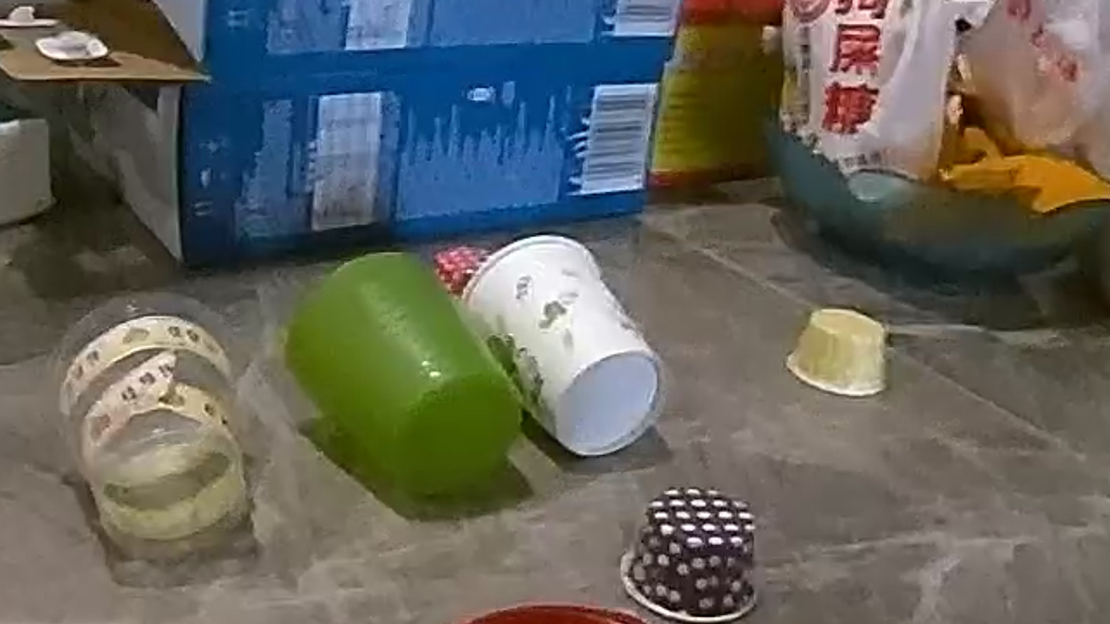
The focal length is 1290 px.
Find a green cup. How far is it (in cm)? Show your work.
Location: (384, 353)
Opposite edges: (329, 275), (477, 486)
Span in the image = √((477 − 329)² + (486 − 275)²) = 258 px
Physical span ≈ 10.1 cm
Distance from the camera = focal length × physical span ÷ span in the image = 1290 × 10.1 ÷ 258 = 50.5 cm
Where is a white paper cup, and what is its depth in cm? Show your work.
Location: (548, 313)
Opposite edges: (501, 247), (636, 438)
Span in the image = √((636 − 501)² + (438 − 247)²) = 234 px
Physical span ≈ 9.9 cm
Distance from the camera = focal length × physical span ÷ span in the image = 1290 × 9.9 ÷ 234 = 54.6 cm
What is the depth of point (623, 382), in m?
0.517
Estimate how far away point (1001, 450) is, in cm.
58.3
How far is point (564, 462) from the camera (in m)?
0.527
